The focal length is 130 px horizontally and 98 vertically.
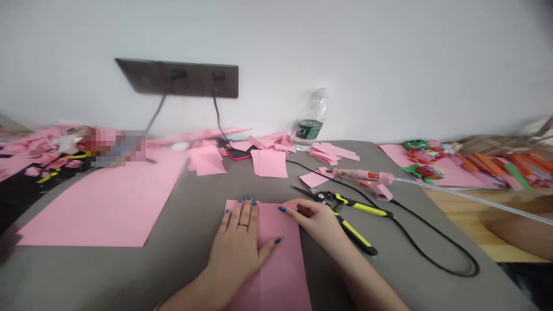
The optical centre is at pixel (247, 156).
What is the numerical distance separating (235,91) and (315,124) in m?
0.248

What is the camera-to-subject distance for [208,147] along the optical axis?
387 mm

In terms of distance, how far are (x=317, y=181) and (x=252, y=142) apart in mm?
242

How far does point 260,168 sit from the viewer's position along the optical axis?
363mm

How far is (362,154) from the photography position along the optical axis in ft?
1.398

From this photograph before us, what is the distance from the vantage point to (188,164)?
1.187 feet

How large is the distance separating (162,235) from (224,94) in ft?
1.367

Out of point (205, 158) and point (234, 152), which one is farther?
point (234, 152)

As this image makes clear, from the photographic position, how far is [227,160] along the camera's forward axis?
0.382 metres

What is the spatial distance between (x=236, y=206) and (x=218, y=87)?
1.185 feet

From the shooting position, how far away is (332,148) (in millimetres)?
441

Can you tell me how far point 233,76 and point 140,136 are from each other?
30.5cm

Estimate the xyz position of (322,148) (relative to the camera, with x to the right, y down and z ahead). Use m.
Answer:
(0.243, -0.034, 0.436)

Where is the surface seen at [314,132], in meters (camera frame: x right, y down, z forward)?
(0.188, -0.089, 0.375)

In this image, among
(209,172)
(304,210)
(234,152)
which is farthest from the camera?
(234,152)

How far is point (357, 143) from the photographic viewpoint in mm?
476

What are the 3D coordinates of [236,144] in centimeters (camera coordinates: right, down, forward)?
(-3.6, -4.9, 44.3)

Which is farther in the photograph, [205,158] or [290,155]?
[290,155]

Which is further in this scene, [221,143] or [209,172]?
[221,143]

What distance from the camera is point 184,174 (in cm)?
34.3

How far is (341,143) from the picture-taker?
475 mm

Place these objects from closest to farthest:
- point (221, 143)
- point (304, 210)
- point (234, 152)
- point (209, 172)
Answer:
1. point (304, 210)
2. point (209, 172)
3. point (234, 152)
4. point (221, 143)

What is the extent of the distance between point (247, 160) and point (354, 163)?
312mm
